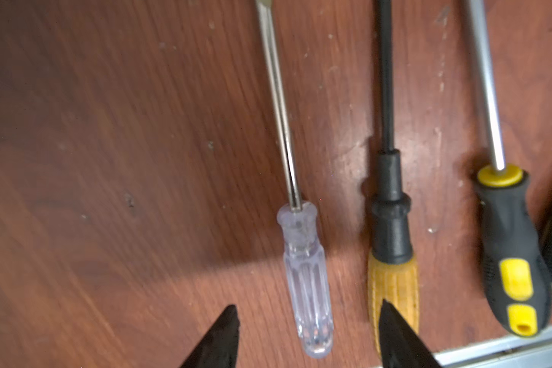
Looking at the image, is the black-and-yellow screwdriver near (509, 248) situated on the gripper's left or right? right
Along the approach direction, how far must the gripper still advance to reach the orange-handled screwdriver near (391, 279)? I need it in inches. roughly 0.5 in
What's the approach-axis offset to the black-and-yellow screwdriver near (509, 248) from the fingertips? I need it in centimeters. roughly 1.8 cm
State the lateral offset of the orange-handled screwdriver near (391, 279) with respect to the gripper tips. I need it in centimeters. right: 3.2 cm
